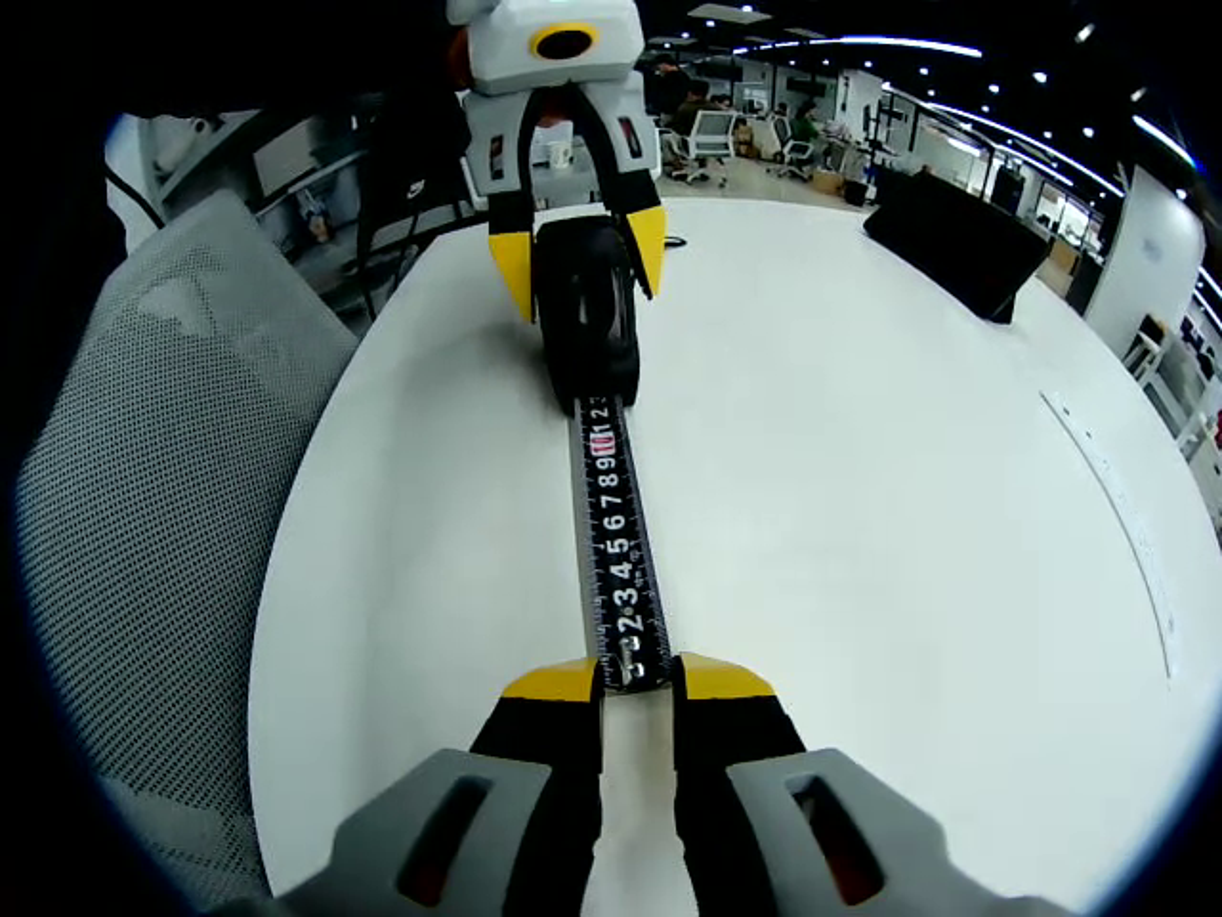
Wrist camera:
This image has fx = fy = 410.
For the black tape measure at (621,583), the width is 23 millimetres.
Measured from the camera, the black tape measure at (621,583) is 135 millimetres away.
